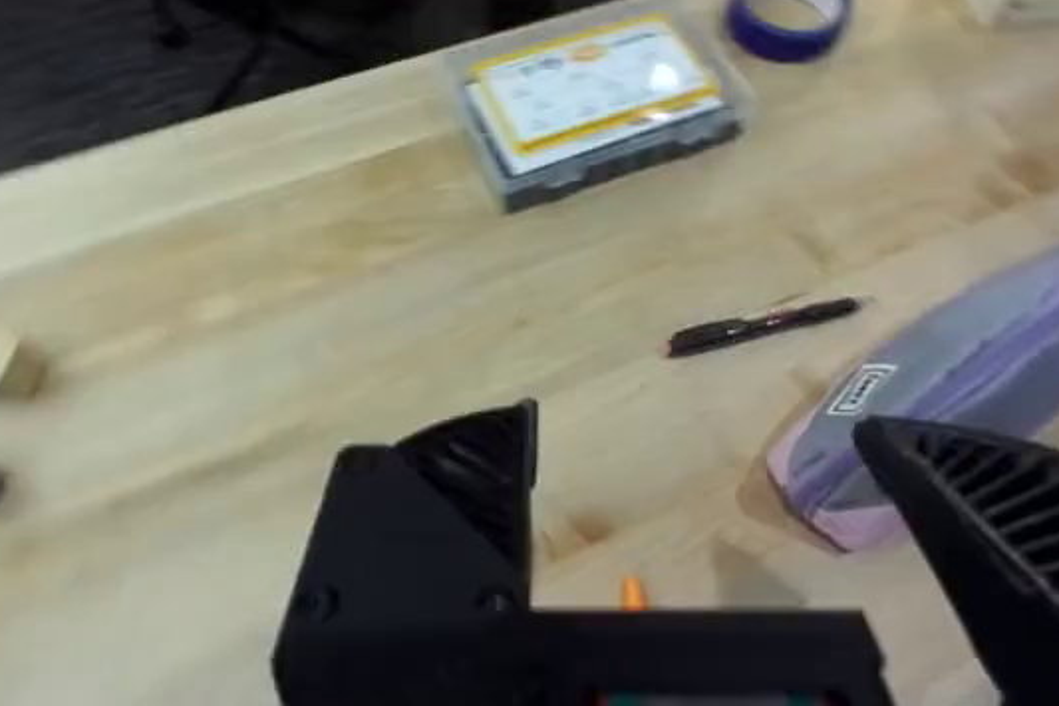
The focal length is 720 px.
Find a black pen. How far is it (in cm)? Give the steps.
Location: (763, 323)
Edges: (666, 347), (855, 300)
Span in the image = sqrt((855 - 666)^2 + (347 - 300)^2) = 195 px
True span ≈ 12.6 cm
Depth = focal length * true span / span in the image = 720 * 12.6 / 195 = 46.5 cm
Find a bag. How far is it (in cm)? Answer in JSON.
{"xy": [982, 378], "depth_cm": 34.1}
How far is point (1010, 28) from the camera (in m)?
0.571
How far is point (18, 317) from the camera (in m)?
0.457
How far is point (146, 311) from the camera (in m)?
0.459
